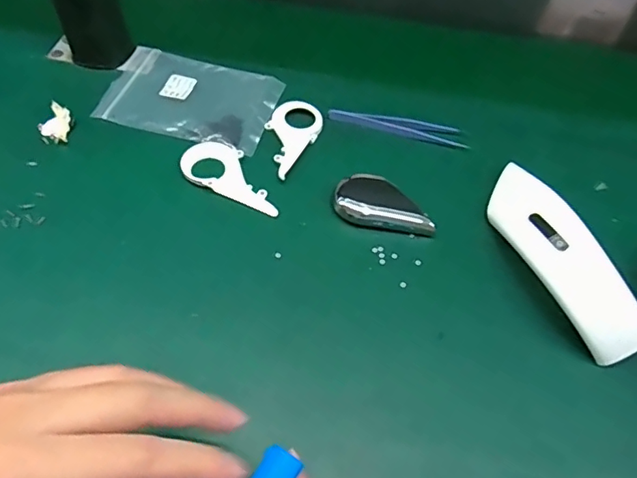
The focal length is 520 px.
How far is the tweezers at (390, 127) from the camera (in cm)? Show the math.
Edge pixels: (328, 116), (466, 145)
Actual size across the view ≈ 12.9 cm
Size in pixels = √((466 - 328)² + (145 - 116)²) = 141 px
Distance from the camera = focal length · actual size / size in pixels = 520 · 12.9 / 141 = 47.6 cm
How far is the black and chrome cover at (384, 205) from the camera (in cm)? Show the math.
Edge pixels: (332, 206), (433, 222)
Actual size across the view ≈ 8.2 cm
Size in pixels = √((433 - 332)² + (222 - 206)²) = 102 px
Distance from the camera = focal length · actual size / size in pixels = 520 · 8.2 / 102 = 41.8 cm
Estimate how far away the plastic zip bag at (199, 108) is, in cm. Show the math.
Edge pixels: (113, 81), (270, 118)
Actual size across the view ≈ 14.8 cm
Size in pixels = √((270 - 113)² + (118 - 81)²) = 161 px
Distance from the camera = focal length · actual size / size in pixels = 520 · 14.8 / 161 = 47.8 cm
